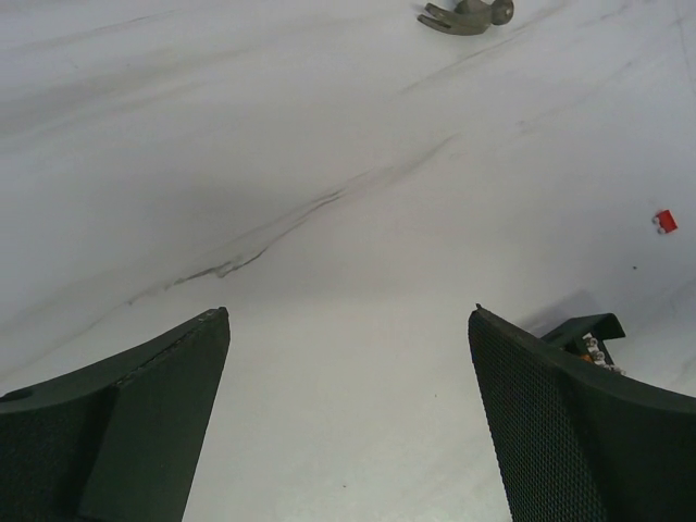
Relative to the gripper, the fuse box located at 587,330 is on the right.
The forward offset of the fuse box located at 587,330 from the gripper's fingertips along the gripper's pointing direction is 2.6 in.
